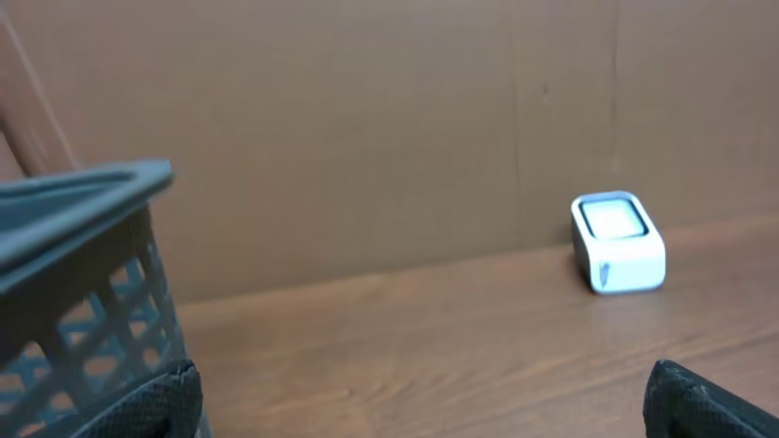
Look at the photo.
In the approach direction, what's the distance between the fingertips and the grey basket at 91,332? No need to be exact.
8 centimetres
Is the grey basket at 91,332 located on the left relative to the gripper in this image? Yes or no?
yes
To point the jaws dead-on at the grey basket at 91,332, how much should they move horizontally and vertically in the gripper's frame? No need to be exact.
14 centimetres to the left and 5 centimetres down
